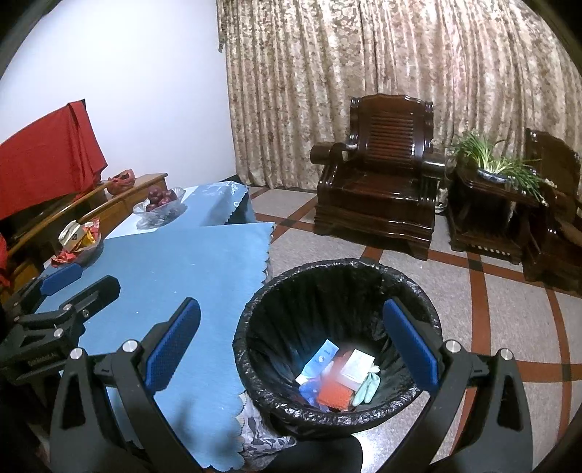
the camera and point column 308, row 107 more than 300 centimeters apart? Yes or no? no
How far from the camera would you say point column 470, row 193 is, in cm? 101.7 centimeters
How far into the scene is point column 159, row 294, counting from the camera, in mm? 466 millimeters
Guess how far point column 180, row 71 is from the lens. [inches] 63.0 inches
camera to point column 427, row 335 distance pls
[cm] 7.7 centimeters
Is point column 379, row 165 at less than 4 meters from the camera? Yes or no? yes
